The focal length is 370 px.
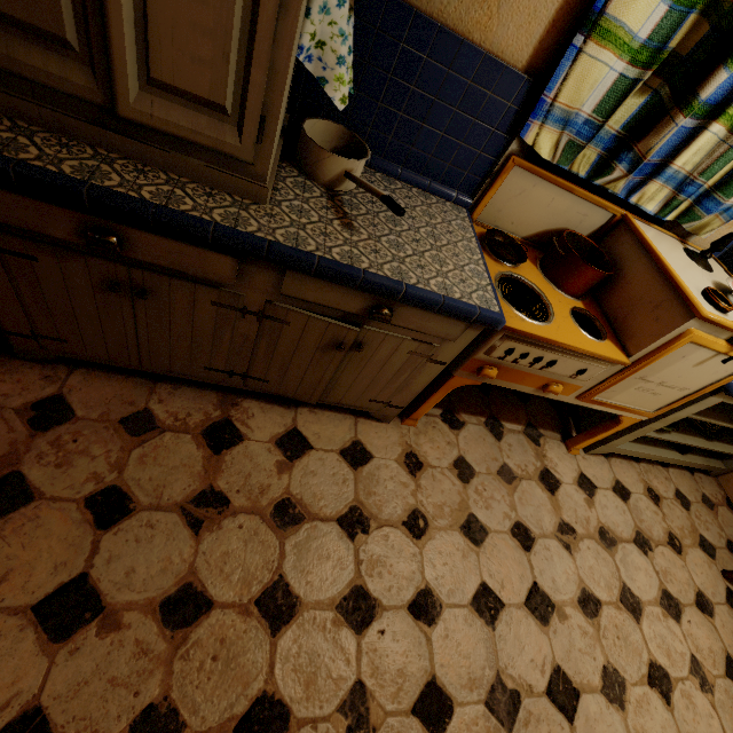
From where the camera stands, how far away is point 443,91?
1.21 meters

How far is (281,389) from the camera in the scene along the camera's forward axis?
1.47m

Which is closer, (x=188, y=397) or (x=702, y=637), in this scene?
(x=188, y=397)

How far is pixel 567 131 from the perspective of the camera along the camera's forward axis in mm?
1308

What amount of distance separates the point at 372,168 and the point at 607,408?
152cm

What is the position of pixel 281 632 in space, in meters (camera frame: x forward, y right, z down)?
(1.15, -0.27, 0.84)

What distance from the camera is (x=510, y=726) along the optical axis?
1257 millimetres

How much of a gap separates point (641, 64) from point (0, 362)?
232 cm

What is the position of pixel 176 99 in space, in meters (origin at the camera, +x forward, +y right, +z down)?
(0.81, -0.42, -0.59)

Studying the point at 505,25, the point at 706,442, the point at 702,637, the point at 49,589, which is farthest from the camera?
the point at 706,442

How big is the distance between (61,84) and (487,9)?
1.14 meters

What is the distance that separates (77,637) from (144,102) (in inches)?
52.9

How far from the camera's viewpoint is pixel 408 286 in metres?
1.05

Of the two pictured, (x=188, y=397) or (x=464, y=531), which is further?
(x=464, y=531)

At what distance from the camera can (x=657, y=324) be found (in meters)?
1.35

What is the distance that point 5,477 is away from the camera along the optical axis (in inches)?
43.4

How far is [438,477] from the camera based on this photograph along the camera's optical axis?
1.71 meters

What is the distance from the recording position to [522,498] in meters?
1.83

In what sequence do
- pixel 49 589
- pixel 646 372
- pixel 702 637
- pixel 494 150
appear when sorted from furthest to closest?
pixel 702 637
pixel 646 372
pixel 494 150
pixel 49 589

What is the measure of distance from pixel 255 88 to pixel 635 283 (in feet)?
4.92

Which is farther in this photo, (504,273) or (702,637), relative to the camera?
(702,637)

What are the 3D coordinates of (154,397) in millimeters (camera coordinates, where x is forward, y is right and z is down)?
(1401, -812, 120)

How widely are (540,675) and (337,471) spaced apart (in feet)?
3.54
